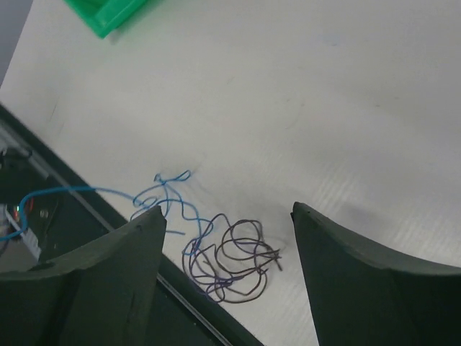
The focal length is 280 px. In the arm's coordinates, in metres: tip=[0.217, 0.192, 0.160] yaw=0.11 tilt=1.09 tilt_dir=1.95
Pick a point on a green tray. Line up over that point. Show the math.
Green tray: at (103, 14)
Where the gripper would land: (297, 212)
Error right in the image ≈ -0.252 m
Error up in the image ≈ 0.275 m
Image right, in the arm's axes = (cos(yaw), sin(yaw)) = (cos(0.11), sin(0.11)) = (0.994, 0.110)
Image up, in the arm's axes = (-sin(yaw), cos(yaw)) = (-0.110, 0.994)
Move = error right × image right + error up × image up = -0.252 × (0.994, 0.110) + 0.275 × (-0.110, 0.994) = (-0.281, 0.246) m
Goal = tip + move = (0.217, 0.192) + (-0.281, 0.246) = (-0.064, 0.438) m
Distance to move = √((-0.281)² + 0.246²) = 0.373 m
Lined up already (within 0.02 m)? 0.373 ≥ 0.02, so no
